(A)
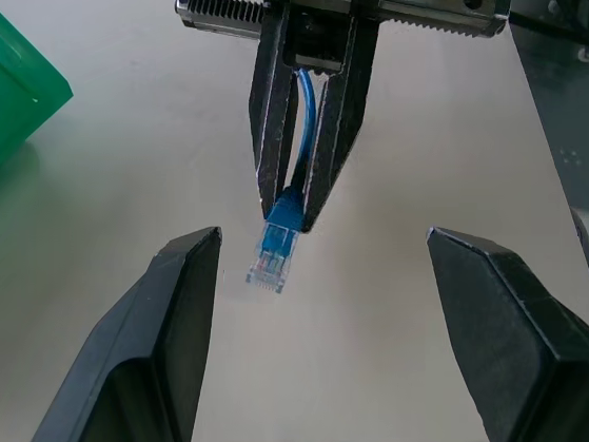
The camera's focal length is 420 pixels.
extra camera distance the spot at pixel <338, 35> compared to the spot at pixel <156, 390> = 7.2 centimetres.
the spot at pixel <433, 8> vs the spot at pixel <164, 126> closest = The spot at pixel <433, 8>.
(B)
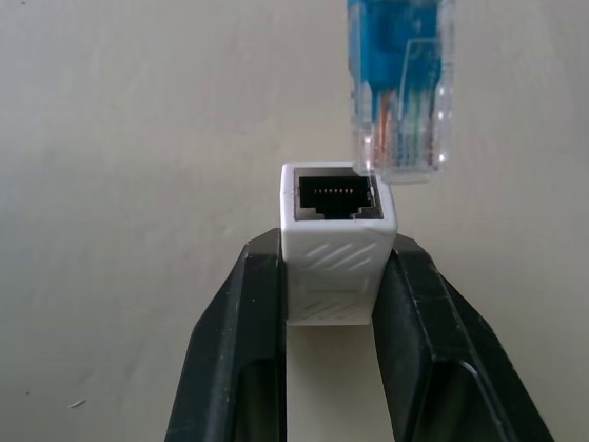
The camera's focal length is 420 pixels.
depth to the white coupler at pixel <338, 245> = 7.7 centimetres.
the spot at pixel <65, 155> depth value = 11.6 centimetres.
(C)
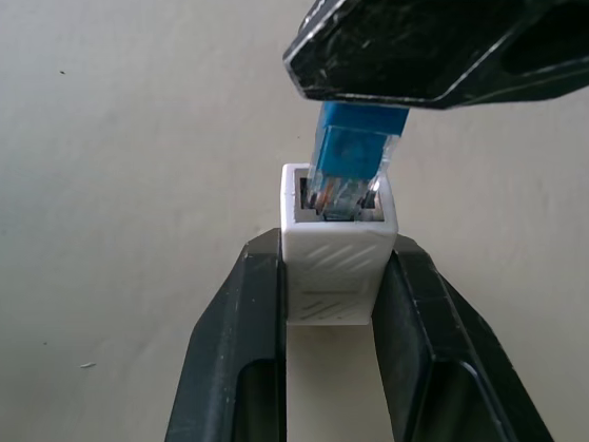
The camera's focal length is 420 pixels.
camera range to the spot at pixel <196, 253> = 10.6 centimetres.
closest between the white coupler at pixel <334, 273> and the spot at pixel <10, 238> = The white coupler at pixel <334, 273>.
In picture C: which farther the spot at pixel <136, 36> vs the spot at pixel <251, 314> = The spot at pixel <136, 36>.
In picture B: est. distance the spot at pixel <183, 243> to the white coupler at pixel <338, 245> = 4.7 centimetres.
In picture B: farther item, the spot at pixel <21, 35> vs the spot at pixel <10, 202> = The spot at pixel <21, 35>.
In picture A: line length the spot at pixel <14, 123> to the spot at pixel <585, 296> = 23.0 centimetres.
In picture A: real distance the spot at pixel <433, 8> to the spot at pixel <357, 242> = 8.8 centimetres.
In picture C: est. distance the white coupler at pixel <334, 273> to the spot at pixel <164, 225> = 5.0 centimetres.
